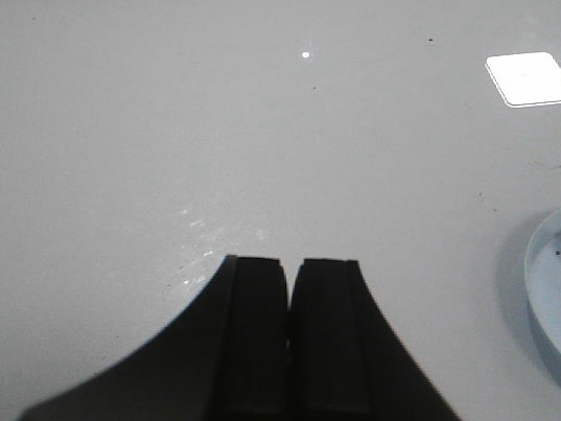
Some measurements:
**Question:** How much more depth does the spot at pixel (511, 54) have than the spot at pixel (232, 304)? Report lengths in millimetres. A rough figure will do.
**Answer:** 488 mm.

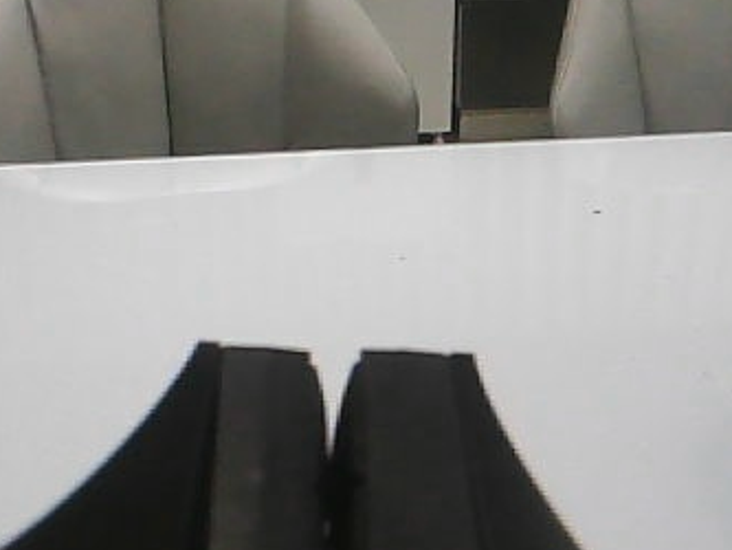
**Question:** How much more depth does the spot at pixel (231, 5) have than the spot at pixel (425, 401)? Report lengths in millimetres. A rough figure will do.
**Answer:** 1060 mm.

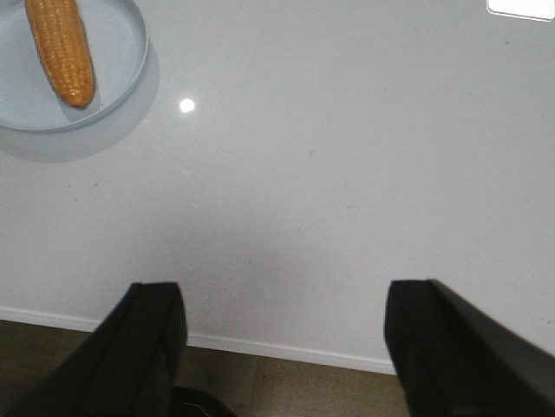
**Question:** How much more depth does the spot at pixel (545, 95) have than the spot at pixel (21, 231)? Report lengths in millimetres. A rough figure will do.
**Answer:** 59 mm.

